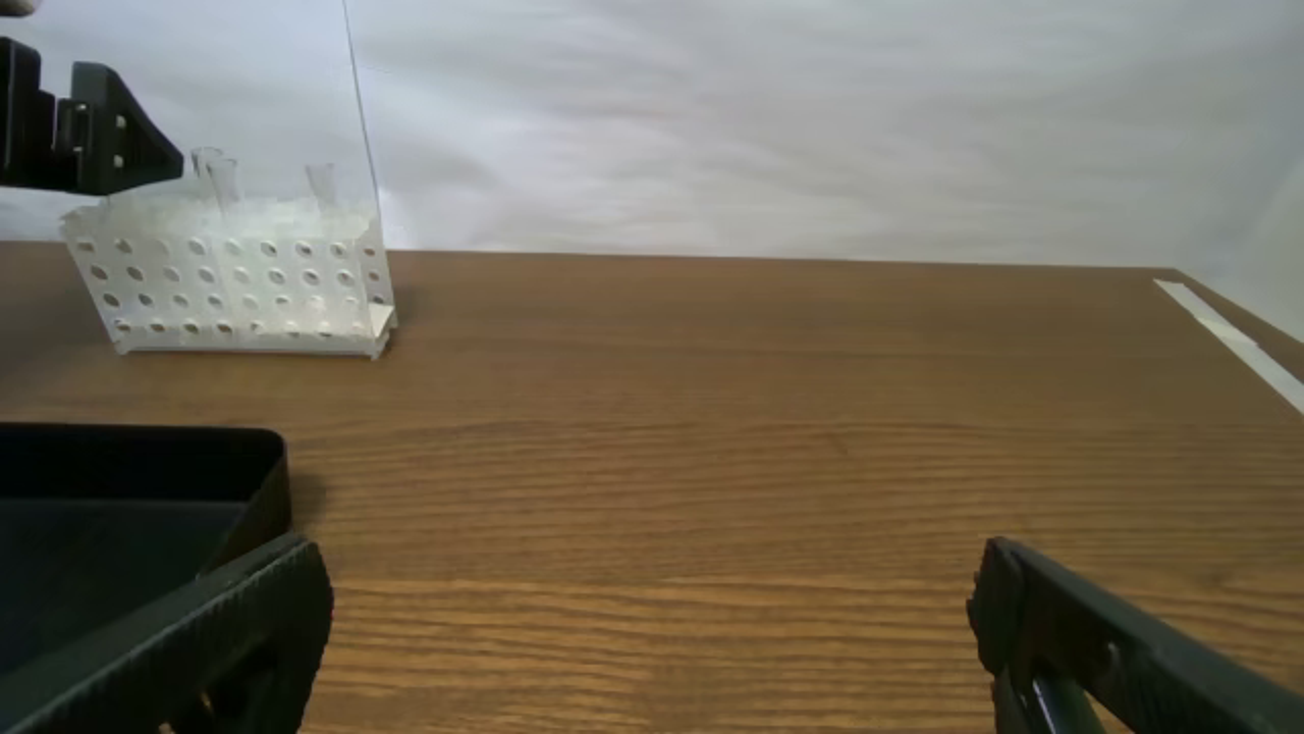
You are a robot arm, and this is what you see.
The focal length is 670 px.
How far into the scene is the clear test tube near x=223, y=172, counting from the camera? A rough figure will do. Around 450 millimeters.
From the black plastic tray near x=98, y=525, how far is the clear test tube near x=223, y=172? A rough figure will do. 250 millimeters or so.
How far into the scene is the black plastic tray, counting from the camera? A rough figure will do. Roughly 319 millimeters from the viewpoint.
